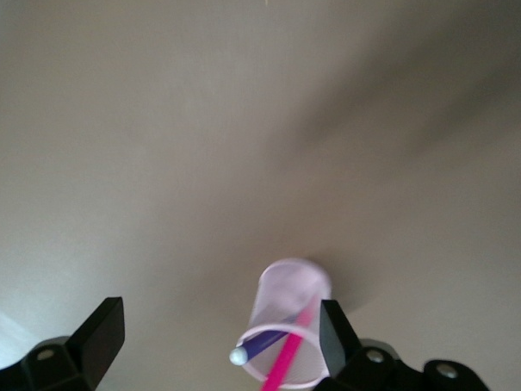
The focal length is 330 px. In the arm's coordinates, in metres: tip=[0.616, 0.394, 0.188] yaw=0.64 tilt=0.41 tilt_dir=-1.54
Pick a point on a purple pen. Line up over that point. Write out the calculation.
Purple pen: at (263, 344)
Spot straight below the gripper: (279, 166)
Error right in the picture: about 0.001 m
Error up in the picture: about -0.155 m
Picture right, in the arm's axes = (cos(yaw), sin(yaw)) = (cos(0.64), sin(0.64)) = (0.802, 0.597)
Picture up, in the arm's axes = (-sin(yaw), cos(yaw)) = (-0.597, 0.802)
Move = error right * picture right + error up * picture up = 0.001 * (0.802, 0.597) + (-0.155) * (-0.597, 0.802) = (0.093, -0.124) m
Target = tip + move = (0.616, 0.394) + (0.093, -0.124) = (0.709, 0.270) m
Distance to move = sqrt(0.093^2 + (-0.124)^2) = 0.155 m
Lined up before moving (within 0.02 m)? 0.155 >= 0.02, so no
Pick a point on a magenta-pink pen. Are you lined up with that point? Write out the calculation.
Magenta-pink pen: at (285, 364)
Spot straight below the gripper: (279, 166)
Error right in the picture: about 0.023 m
Error up in the picture: about -0.190 m
Picture right, in the arm's axes = (cos(yaw), sin(yaw)) = (cos(0.64), sin(0.64)) = (0.802, 0.597)
Picture up, in the arm's axes = (-sin(yaw), cos(yaw)) = (-0.597, 0.802)
Move = error right * picture right + error up * picture up = 0.023 * (0.802, 0.597) + (-0.190) * (-0.597, 0.802) = (0.132, -0.139) m
Target = tip + move = (0.616, 0.394) + (0.132, -0.139) = (0.748, 0.255) m
Distance to move = sqrt(0.132^2 + (-0.139)^2) = 0.192 m
Lined up (within 0.02 m)? 0.192 >= 0.02, so no
